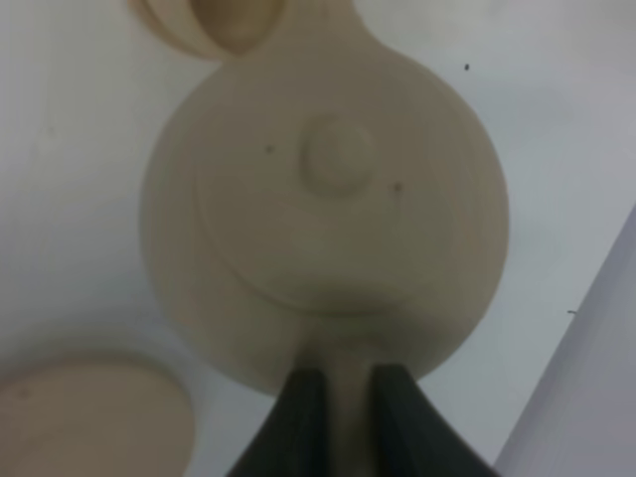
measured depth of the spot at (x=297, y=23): 9in
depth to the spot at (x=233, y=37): 9in
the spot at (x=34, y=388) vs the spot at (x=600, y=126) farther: The spot at (x=600, y=126)
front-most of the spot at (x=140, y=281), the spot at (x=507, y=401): The spot at (x=140, y=281)
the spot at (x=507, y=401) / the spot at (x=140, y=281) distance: 13in
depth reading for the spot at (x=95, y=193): 9in
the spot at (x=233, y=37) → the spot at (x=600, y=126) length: 11in
